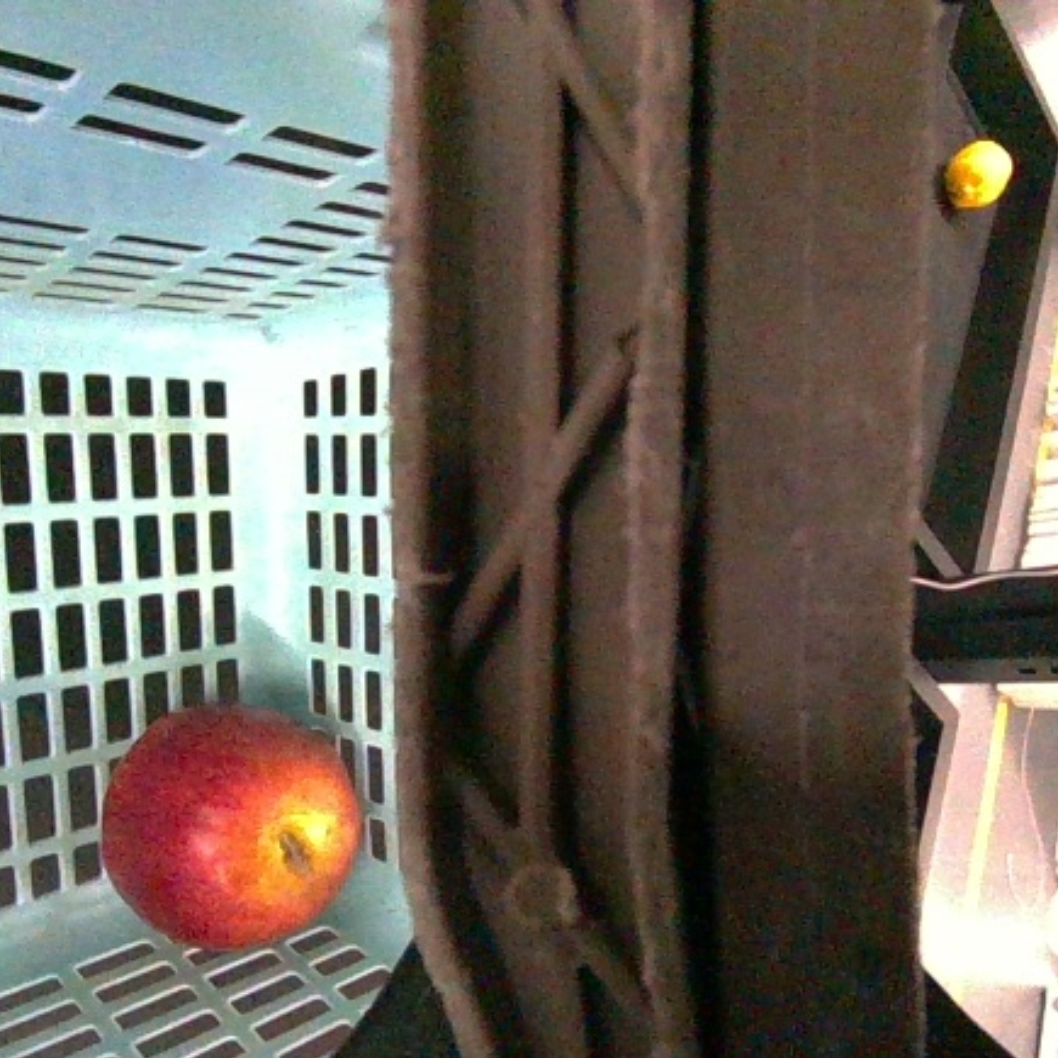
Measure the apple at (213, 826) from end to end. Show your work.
Physical size ≈ 7.6 cm
Opposite edges: (103, 826), (361, 826)
Size in the image = 361 − 103 = 258 px
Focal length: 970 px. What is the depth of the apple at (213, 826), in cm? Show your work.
Depth = focal length × physical size ÷ size in the image = 970 × 7.6 ÷ 258 = 28.6 cm
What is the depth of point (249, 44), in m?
0.151
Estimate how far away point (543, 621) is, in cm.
7.0
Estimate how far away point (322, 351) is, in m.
0.309
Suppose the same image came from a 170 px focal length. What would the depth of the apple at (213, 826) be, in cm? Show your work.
Depth = focal length × physical size ÷ size in the image = 170 × 7.6 ÷ 258 = 5.0 cm
